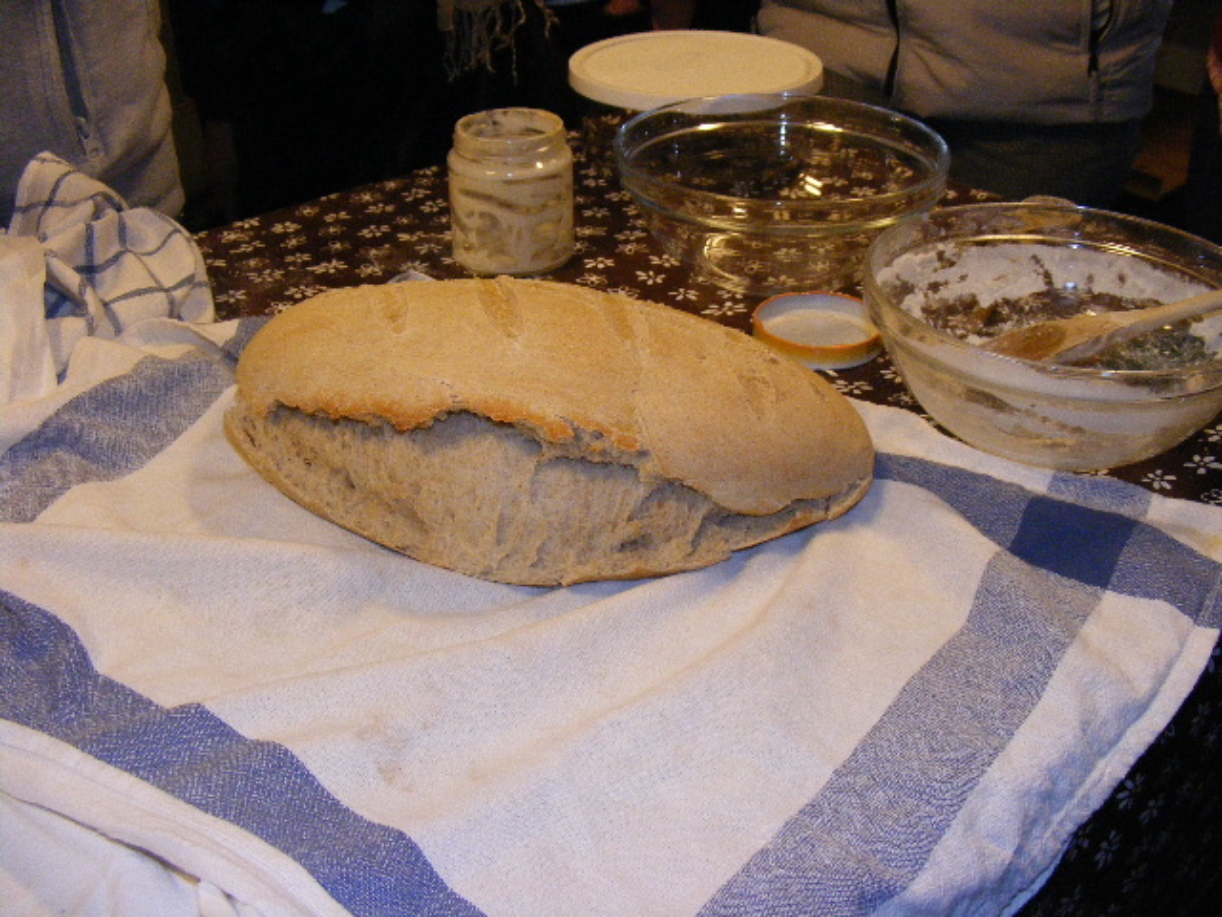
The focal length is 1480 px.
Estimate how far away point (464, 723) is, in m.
0.696
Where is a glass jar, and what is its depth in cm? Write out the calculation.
Position in the image: (510, 191)
Edges: (510, 109), (512, 274)
Size in pixels = sqrt((512 - 510)^2 + (274 - 109)^2) = 165 px
Actual size ≈ 10.7 cm
Distance = focal length * actual size / size in pixels = 1480 * 10.7 / 165 = 96.0 cm
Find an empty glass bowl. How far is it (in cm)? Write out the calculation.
Position in the image: (776, 186)
Edges: (623, 182), (944, 186)
Size in pixels = sqrt((944 - 623)^2 + (186 - 182)^2) = 321 px
Actual size ≈ 22.7 cm
Distance = focal length * actual size / size in pixels = 1480 * 22.7 / 321 = 104.7 cm
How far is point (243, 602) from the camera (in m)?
0.741
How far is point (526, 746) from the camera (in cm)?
68.9
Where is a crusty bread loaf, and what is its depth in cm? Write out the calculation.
Position in the image: (541, 428)
Edges: (237, 394), (867, 463)
Size in pixels = sqrt((867 - 237)^2 + (463 - 394)^2) = 634 px
Actual size ≈ 32.6 cm
Distance = focal length * actual size / size in pixels = 1480 * 32.6 / 634 = 76.1 cm
